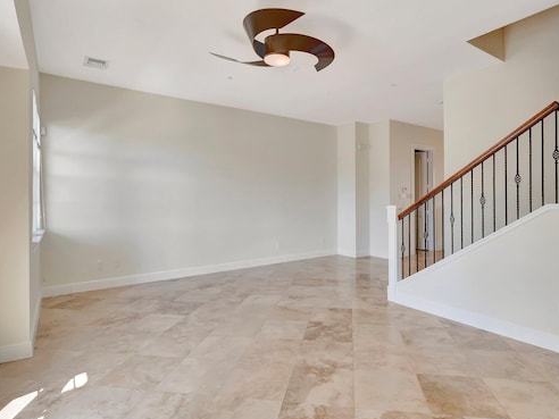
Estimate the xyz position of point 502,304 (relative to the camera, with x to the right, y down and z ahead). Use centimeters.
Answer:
(202, 86, 292)

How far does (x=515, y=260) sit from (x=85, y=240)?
16.3ft

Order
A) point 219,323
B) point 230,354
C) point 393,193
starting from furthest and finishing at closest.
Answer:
point 393,193
point 219,323
point 230,354

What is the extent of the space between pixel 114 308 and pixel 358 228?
4.59 meters

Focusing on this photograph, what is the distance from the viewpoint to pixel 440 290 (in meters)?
3.48

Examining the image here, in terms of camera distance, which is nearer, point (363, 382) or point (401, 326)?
point (363, 382)

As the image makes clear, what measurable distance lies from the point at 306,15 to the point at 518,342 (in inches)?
131

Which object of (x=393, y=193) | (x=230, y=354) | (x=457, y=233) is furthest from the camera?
(x=393, y=193)

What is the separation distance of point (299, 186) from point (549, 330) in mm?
4692

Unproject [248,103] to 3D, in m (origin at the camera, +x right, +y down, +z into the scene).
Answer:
(-0.49, -1.73, 5.60)

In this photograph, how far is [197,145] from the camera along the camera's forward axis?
5.53 metres

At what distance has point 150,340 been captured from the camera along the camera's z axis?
3121 millimetres

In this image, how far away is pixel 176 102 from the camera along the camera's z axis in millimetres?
5315

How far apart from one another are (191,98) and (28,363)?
390 cm

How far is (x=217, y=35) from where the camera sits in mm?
3244

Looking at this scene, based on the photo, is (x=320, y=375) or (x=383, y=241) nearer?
(x=320, y=375)

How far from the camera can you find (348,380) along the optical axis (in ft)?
7.52

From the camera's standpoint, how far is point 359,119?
6.62 m

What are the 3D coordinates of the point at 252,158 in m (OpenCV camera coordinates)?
(-0.45, -0.91, 6.10)

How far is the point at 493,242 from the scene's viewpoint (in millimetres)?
2981

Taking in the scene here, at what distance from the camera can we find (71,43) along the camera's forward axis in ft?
11.6

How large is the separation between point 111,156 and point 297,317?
11.0ft

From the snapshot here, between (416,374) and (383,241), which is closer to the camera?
(416,374)
